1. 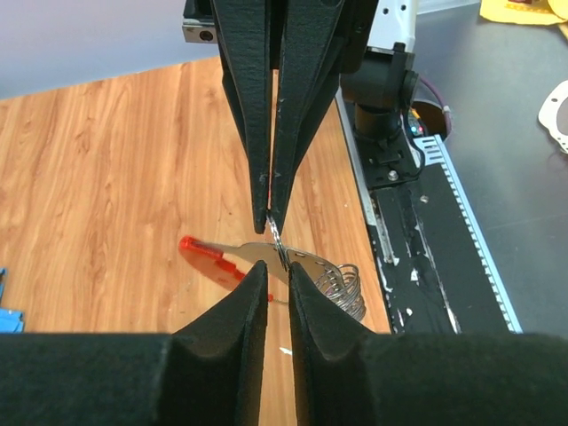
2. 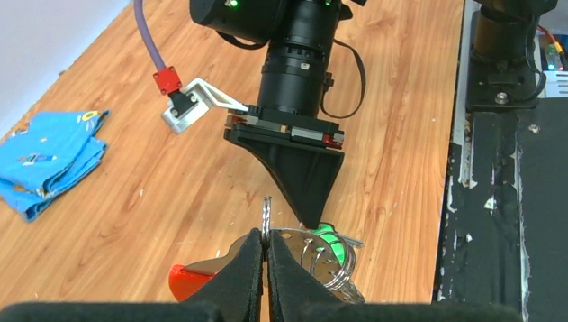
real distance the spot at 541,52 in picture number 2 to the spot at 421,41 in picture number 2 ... 14 centimetres
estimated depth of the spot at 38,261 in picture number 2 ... 45 centimetres
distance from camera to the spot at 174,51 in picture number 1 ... 76 centimetres
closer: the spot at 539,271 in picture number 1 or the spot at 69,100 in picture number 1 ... The spot at 539,271 in picture number 1
